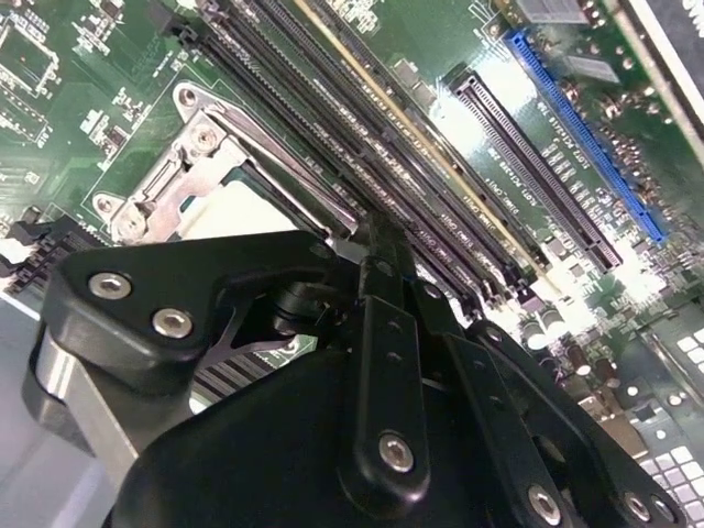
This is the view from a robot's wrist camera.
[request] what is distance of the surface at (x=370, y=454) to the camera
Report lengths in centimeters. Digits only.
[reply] 6.0
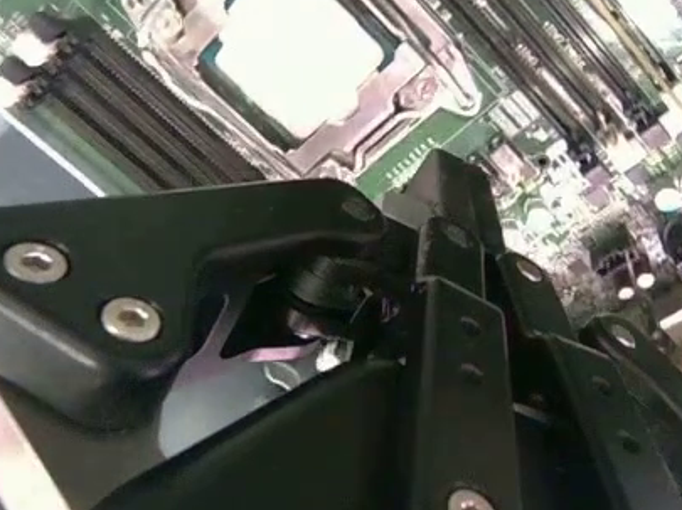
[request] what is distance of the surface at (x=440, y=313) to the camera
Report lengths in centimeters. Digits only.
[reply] 9.1
